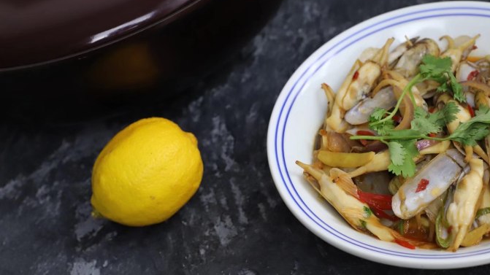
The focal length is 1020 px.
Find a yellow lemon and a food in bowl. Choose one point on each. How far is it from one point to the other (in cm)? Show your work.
Yellow lemon: at (145, 173), depth ~ 67.7 cm
Food in bowl: at (437, 144), depth ~ 65.1 cm
Gap across the image ~ 19.1 cm
Depth gap = 67.7 - 65.1 = 2.6 cm
Total distance = sqrt(gap across the image**2 + depth gap**2) = sqrt(19.1**2 + 2.6**2) = 19.3 cm
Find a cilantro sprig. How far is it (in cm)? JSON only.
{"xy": [429, 120], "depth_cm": 66.2}
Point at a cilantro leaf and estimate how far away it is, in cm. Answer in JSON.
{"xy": [478, 126], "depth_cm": 64.8}
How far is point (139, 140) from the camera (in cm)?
68.9
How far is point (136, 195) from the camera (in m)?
0.680
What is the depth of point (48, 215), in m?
0.753
